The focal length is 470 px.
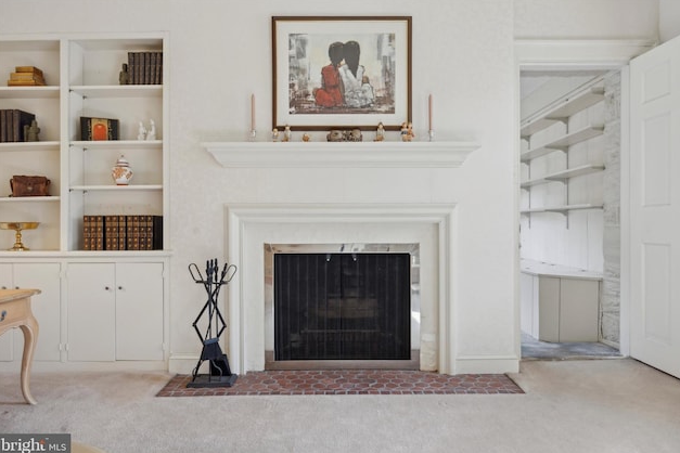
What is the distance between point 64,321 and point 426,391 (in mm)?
2529

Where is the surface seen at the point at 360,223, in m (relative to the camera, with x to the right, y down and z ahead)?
(0.15, -0.02, 3.28)

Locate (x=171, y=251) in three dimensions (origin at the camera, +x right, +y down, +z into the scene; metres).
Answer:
(-1.17, 0.18, 3.24)

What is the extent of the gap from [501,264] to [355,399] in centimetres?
138

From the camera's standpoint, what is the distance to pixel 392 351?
10.9 feet

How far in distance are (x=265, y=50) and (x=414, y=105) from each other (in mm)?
1116

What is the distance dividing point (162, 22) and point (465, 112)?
7.26 feet

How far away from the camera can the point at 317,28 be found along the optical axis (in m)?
3.25

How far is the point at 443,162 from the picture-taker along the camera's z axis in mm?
3143

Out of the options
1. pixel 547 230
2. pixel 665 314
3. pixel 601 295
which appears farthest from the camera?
pixel 547 230

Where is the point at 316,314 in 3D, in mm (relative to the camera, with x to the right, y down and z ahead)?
(-171, 634, 3334)

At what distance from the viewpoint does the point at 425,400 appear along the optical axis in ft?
8.91

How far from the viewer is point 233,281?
3234mm

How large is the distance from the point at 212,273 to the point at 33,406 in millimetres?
1217

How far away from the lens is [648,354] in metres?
3.29

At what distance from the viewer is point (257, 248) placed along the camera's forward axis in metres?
3.29

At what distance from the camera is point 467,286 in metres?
3.24

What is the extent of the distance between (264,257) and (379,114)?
1.29 meters

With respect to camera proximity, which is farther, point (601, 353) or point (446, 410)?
point (601, 353)

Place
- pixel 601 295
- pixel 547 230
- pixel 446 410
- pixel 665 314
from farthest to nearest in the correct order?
pixel 547 230, pixel 601 295, pixel 665 314, pixel 446 410

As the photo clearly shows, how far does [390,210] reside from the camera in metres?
3.20
